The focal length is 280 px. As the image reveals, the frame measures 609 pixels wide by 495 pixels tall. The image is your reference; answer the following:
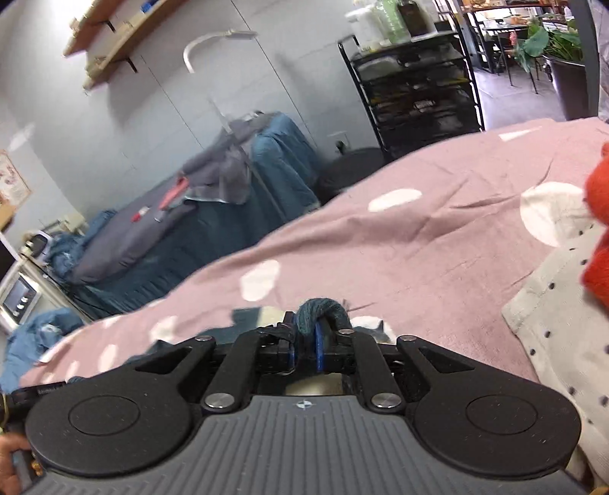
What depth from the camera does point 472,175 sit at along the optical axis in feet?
0.692

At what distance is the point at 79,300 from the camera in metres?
1.215

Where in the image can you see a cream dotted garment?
(563, 305)

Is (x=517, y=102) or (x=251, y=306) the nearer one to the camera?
(x=251, y=306)

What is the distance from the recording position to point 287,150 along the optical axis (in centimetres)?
89.1

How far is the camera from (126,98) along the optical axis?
1.147 metres

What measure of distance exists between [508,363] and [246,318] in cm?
24.6

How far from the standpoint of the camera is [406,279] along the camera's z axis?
224 millimetres

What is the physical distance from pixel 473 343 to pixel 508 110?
7.564ft

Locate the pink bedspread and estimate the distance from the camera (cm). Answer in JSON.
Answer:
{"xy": [419, 244], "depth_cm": 23.5}

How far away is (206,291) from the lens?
0.405 meters

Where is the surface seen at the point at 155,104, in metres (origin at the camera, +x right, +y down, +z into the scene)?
(-0.816, -0.794, 1.180)

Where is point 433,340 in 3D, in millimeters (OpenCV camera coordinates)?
(87, 61, 177)

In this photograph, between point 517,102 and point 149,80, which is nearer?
point 149,80

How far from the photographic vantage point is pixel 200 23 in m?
0.873

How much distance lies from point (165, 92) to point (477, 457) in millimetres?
1593

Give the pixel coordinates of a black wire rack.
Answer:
(415, 88)

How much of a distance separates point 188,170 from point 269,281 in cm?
66.7

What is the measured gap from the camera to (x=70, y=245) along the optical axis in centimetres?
135.4

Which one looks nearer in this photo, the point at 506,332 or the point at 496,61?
the point at 506,332
